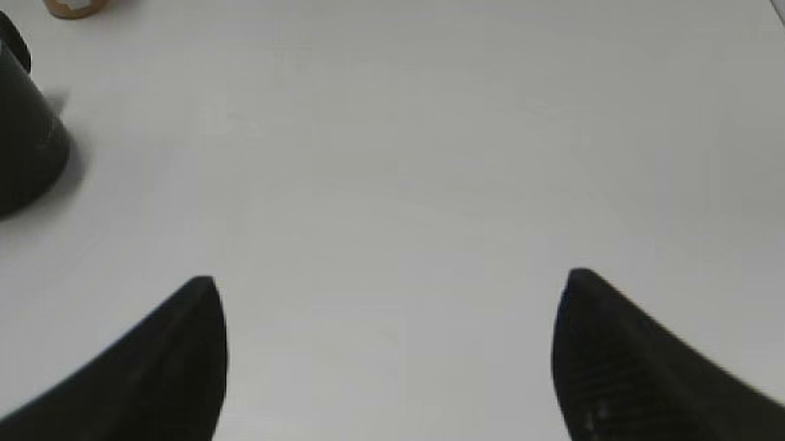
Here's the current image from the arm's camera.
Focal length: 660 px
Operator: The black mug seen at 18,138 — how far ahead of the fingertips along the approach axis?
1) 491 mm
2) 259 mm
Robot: 2) 259 mm
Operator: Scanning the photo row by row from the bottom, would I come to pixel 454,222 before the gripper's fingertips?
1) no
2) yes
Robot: 1) no
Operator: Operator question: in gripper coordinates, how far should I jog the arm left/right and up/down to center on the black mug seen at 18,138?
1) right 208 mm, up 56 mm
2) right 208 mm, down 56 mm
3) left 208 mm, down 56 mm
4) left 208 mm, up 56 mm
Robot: 3) left 208 mm, down 56 mm
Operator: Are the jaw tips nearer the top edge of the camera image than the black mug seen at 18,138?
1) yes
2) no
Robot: 2) no
